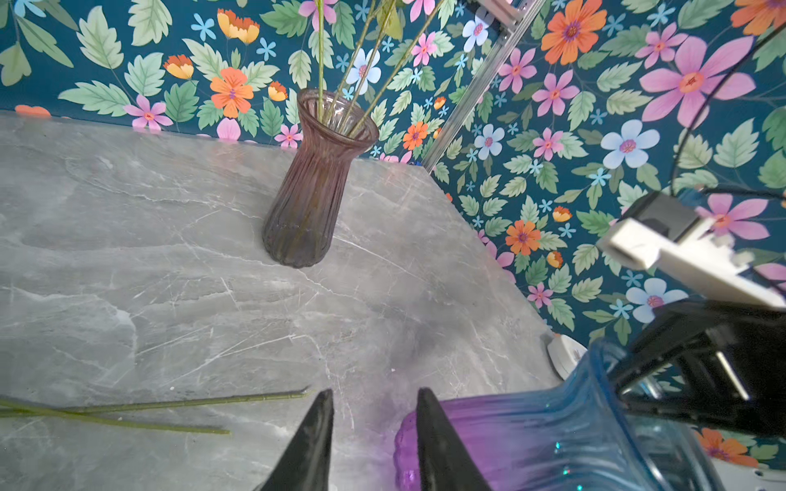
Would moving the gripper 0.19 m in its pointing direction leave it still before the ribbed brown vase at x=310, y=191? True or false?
true
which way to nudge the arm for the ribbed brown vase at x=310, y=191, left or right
left
